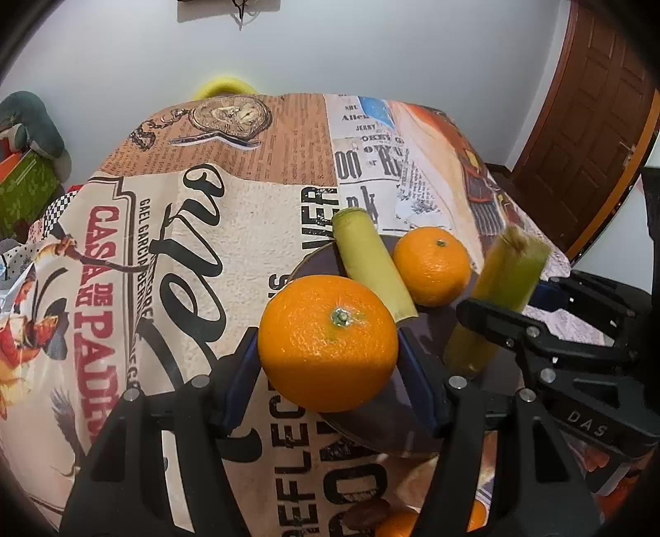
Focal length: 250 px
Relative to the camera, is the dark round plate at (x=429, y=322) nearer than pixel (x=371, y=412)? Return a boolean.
false
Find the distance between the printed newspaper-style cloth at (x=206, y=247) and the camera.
approx. 20 centimetres
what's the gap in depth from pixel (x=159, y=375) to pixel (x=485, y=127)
approx. 119 centimetres
